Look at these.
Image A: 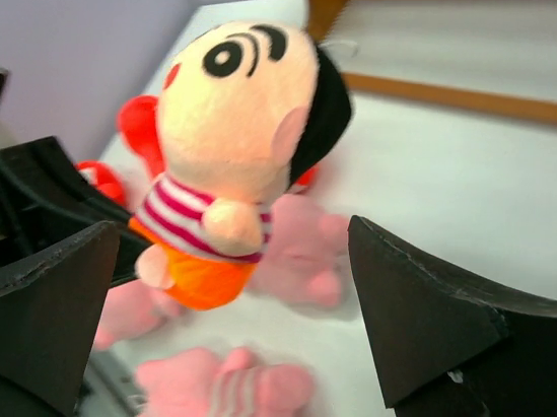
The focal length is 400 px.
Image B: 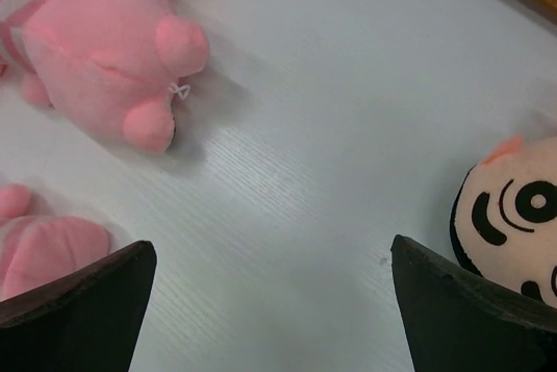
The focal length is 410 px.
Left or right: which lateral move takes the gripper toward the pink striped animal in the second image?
Left
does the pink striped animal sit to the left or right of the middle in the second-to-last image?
Left
